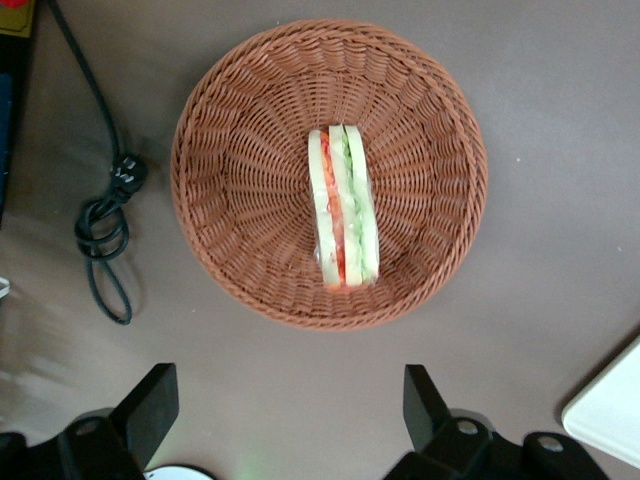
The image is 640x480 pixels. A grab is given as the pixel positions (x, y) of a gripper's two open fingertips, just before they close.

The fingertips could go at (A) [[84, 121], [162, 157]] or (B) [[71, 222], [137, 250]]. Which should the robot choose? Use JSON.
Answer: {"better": "B", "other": "slips"}

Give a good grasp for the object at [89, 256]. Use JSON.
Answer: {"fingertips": [[69, 219], [140, 249]]}

